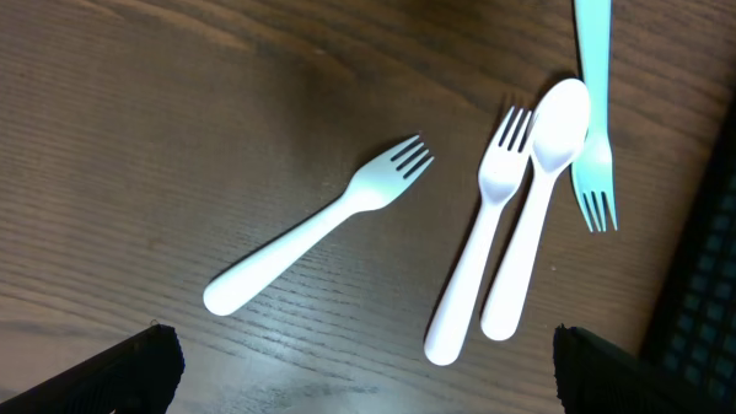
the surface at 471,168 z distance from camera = 24.0 cm
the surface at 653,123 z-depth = 24.5 cm
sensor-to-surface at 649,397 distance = 6.5 cm
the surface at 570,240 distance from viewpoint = 24.9 cm
